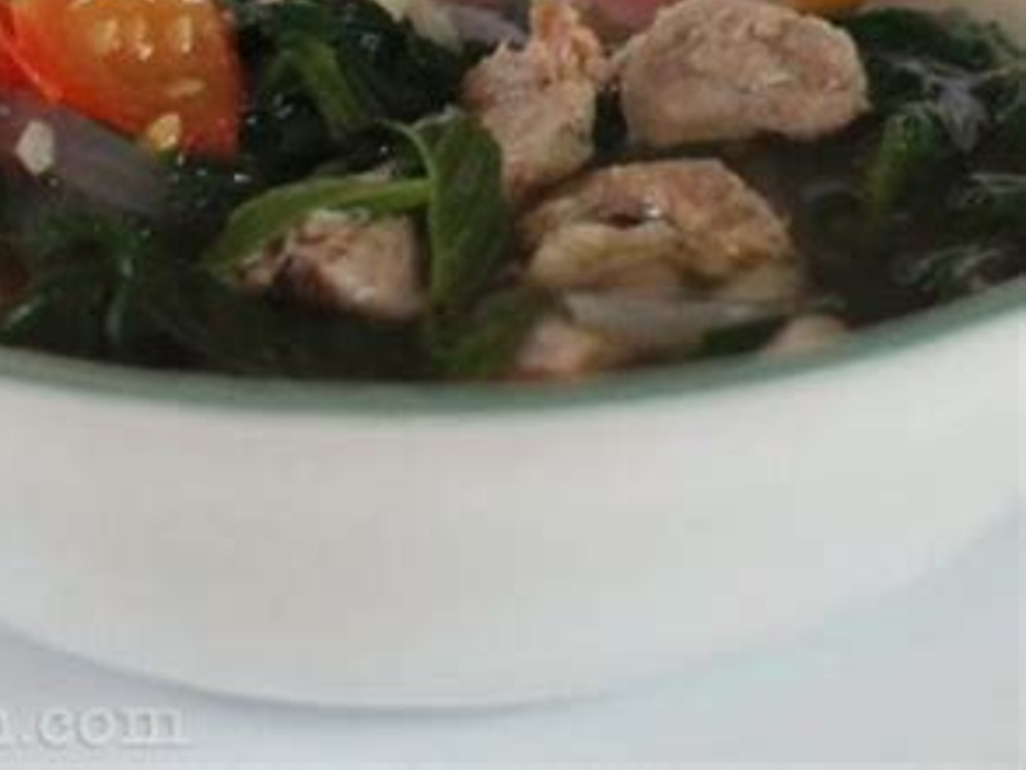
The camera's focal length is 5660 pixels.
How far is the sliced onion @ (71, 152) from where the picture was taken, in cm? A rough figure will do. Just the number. 55
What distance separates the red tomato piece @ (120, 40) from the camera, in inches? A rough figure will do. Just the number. 22
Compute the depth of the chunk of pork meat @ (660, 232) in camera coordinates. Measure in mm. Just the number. 532
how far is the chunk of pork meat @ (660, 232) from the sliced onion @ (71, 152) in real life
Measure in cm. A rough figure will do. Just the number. 6
